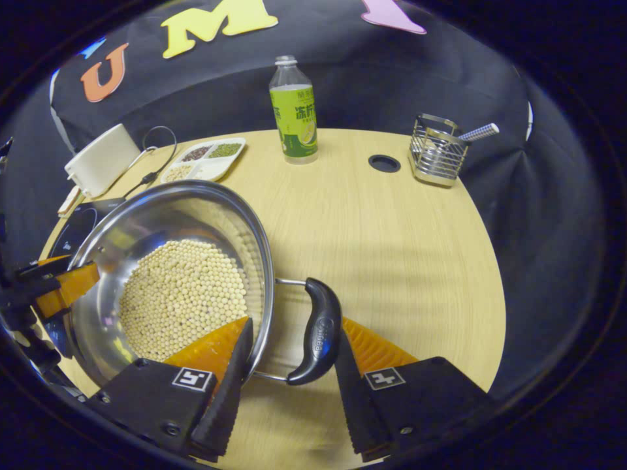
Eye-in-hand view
What's the depth of the wooden table near (390, 260) in this frame? Use inches. Reply in plain English.
Answer: The range from the camera to the wooden table near (390, 260) is 8.5 inches.
How far is the spot at pixel (334, 152) from me, looking through this camera? Use inches. Reply in plain English.
Answer: The camera depth at the spot at pixel (334, 152) is 14.0 inches.
Ranking the spot at pixel (220, 167) and the spot at pixel (129, 237) by distance from the camera, which comes out farther? Reply in plain English.
Answer: For the spot at pixel (220, 167) versus the spot at pixel (129, 237), the deeper object is the spot at pixel (220, 167).
How much farther away does the spot at pixel (302, 170) sit than the spot at pixel (366, 273)? Use inches. Reply in plain English.
Answer: The extra depth of the spot at pixel (302, 170) over the spot at pixel (366, 273) is 4.6 inches.
what is distance between the wooden table near (390, 260) and the spot at pixel (334, 152)
Use inches. Reply in plain English.
Answer: The distance of the wooden table near (390, 260) from the spot at pixel (334, 152) is about 9.9 inches.
I'm checking: the spot at pixel (318, 215) further than 4 inches from the camera? Reply YES or NO.
Answer: YES
At what distance from the camera does the spot at pixel (398, 228) appear? Use inches. Reply in plain English.
Answer: Measured from the camera, the spot at pixel (398, 228) is 9.5 inches away.
I want to know how far the spot at pixel (398, 228) is from the spot at pixel (366, 273). Use inches. Reply in plain English.
Answer: The spot at pixel (398, 228) and the spot at pixel (366, 273) are 3.2 inches apart.
